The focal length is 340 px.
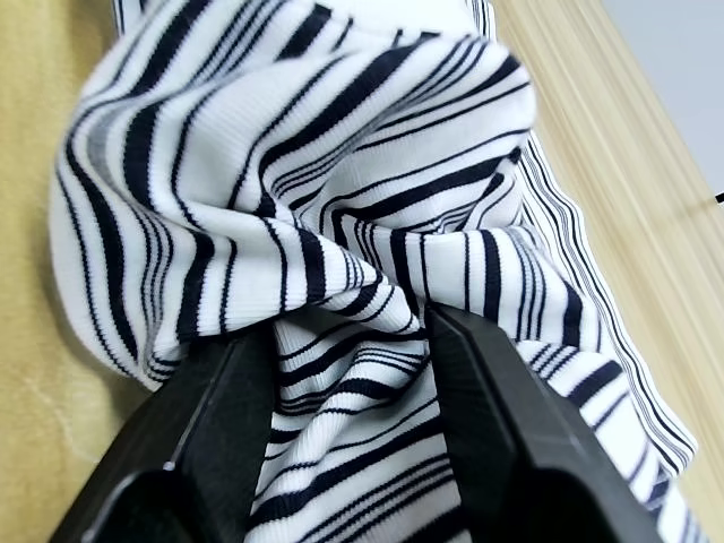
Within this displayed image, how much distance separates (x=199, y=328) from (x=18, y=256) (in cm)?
4.4

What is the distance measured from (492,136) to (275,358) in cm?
7.4

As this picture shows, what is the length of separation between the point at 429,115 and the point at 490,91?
1.4cm

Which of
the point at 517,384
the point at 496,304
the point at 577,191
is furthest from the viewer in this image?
the point at 577,191

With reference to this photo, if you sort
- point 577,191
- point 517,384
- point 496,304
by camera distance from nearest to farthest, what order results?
point 517,384
point 496,304
point 577,191

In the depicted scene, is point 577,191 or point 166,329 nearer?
point 166,329

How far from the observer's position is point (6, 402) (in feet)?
0.215

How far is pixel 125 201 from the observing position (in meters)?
0.066

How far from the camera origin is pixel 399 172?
0.265 ft

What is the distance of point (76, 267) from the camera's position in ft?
0.230

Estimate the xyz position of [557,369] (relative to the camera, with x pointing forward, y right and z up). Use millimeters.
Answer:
(86, 49, -20)

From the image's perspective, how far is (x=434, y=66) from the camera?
0.067m

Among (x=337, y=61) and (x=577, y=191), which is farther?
(x=577, y=191)

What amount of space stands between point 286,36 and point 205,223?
38 mm

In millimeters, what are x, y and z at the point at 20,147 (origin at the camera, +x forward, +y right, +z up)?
(79, -80, 34)

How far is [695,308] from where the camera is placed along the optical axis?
29.3 cm

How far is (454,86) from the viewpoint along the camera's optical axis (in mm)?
72

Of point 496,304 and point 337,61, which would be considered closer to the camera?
point 337,61

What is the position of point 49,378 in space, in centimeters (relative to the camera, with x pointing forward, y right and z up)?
(7.0, -6.4, -1.8)

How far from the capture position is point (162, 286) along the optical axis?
70 millimetres

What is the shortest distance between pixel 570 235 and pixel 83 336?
23.9cm

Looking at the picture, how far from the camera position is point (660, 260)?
0.287 meters

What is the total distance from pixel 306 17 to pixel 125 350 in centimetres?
7.6
